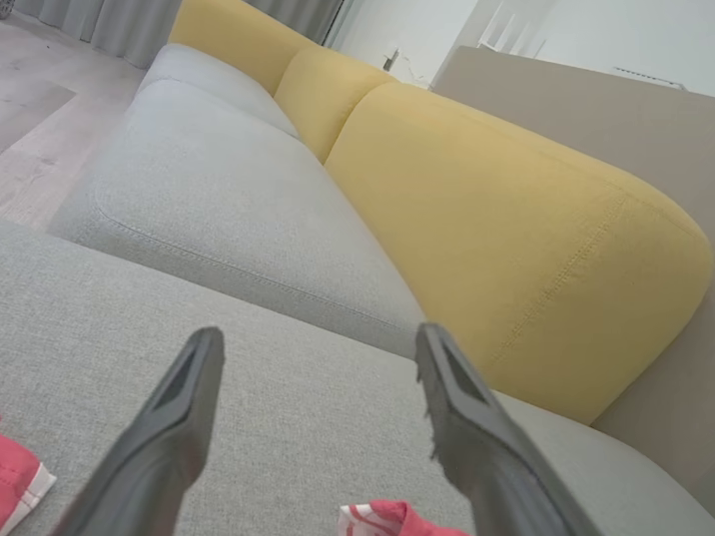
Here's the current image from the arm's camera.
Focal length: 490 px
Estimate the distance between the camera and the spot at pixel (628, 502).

Roughly 0.49 m

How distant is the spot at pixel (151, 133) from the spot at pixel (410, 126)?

Roughly 0.64 m

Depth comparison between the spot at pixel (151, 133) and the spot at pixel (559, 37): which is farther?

The spot at pixel (559, 37)

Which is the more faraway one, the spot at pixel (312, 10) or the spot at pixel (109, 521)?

The spot at pixel (312, 10)

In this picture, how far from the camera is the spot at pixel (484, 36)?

Roughly 1.86 m

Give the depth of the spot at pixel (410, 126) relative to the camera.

Roughly 1.23 m

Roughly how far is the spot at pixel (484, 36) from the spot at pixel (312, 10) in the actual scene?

Roughly 2.02 m

